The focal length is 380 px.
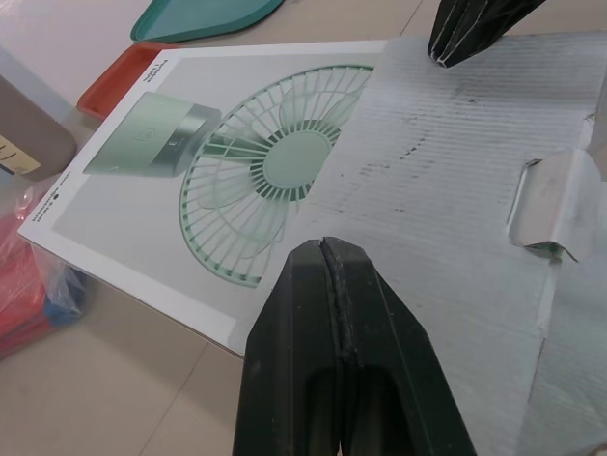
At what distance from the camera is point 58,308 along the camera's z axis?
311 millimetres

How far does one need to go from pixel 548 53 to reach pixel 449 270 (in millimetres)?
89

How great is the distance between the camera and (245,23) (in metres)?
0.48

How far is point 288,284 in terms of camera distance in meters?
0.07

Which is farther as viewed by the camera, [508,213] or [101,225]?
[101,225]

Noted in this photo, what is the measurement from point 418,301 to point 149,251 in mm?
108

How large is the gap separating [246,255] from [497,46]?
12.0cm

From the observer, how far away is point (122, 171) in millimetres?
196

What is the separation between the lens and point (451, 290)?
10.2 centimetres

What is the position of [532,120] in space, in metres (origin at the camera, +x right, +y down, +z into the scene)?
(0.073, -0.034, 0.121)

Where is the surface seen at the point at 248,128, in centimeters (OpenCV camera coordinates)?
(-2.4, -4.4, 17.3)

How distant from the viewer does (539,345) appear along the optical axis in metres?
0.09

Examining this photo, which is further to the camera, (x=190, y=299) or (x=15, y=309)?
(x=15, y=309)

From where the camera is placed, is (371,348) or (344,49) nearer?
(371,348)

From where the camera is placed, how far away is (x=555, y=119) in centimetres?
11.8

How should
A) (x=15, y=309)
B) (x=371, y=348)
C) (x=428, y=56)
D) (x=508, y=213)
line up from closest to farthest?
(x=371, y=348), (x=508, y=213), (x=428, y=56), (x=15, y=309)

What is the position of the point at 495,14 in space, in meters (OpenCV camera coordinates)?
(0.067, -0.074, 0.131)

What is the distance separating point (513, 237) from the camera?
4.09 inches

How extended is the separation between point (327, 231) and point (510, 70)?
87 mm

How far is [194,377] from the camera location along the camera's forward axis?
24.1cm

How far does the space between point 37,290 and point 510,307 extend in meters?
0.34

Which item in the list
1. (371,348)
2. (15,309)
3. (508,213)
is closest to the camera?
(371,348)

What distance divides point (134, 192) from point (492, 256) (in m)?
0.15
